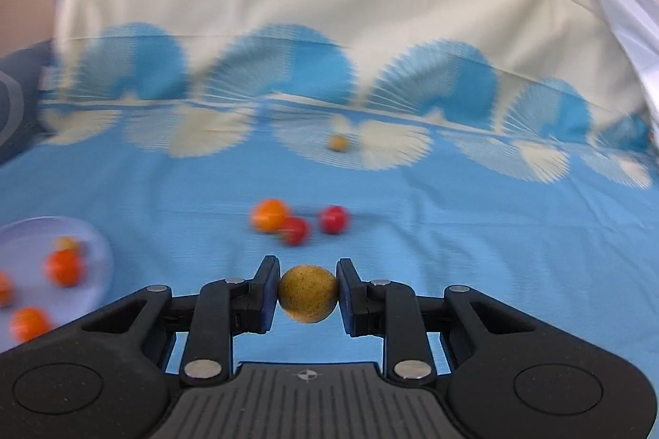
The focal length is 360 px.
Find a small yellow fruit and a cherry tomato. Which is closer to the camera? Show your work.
Small yellow fruit: at (308, 291), depth ≈ 12.1 cm
Cherry tomato: at (334, 219), depth ≈ 37.1 cm
Depths: 12.1 < 37.1
Closer: small yellow fruit
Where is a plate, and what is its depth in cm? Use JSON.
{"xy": [17, 248], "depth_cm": 29.1}
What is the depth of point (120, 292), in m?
0.282
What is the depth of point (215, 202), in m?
0.413
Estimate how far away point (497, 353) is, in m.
0.057
